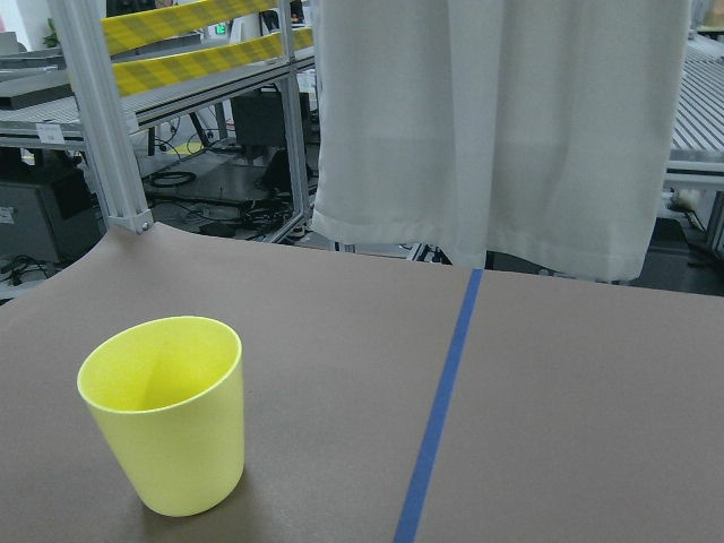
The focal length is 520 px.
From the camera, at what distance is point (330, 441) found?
0.33m

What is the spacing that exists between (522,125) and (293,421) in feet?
2.76

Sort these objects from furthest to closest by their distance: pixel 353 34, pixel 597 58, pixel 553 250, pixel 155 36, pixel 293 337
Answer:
pixel 155 36 > pixel 553 250 > pixel 353 34 > pixel 597 58 > pixel 293 337

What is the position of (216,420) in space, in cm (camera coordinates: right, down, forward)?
(-7.0, 7.0, 25.1)

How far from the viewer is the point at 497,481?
0.30 m

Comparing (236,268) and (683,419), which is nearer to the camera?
(683,419)

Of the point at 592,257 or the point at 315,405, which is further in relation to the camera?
the point at 592,257

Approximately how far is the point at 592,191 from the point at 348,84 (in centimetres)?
50.9

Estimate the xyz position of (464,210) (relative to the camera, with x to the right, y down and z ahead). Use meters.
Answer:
(0.200, -0.123, 1.026)

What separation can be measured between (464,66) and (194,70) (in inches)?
44.28

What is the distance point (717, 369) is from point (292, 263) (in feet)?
1.24

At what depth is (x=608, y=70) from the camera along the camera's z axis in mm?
886

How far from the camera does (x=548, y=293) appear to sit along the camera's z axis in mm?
471

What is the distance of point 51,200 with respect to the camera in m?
1.87

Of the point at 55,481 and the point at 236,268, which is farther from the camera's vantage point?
the point at 236,268

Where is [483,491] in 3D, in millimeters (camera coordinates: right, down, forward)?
(67, 121, 292)

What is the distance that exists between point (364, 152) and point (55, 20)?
0.68 m

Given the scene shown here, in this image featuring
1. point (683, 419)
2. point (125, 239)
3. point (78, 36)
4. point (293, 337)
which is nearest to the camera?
point (683, 419)

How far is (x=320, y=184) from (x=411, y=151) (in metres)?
0.21

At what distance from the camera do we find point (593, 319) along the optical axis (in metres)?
0.43

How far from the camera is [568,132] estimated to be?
0.98 m

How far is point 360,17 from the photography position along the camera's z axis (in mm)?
991

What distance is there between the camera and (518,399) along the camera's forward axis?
0.35m
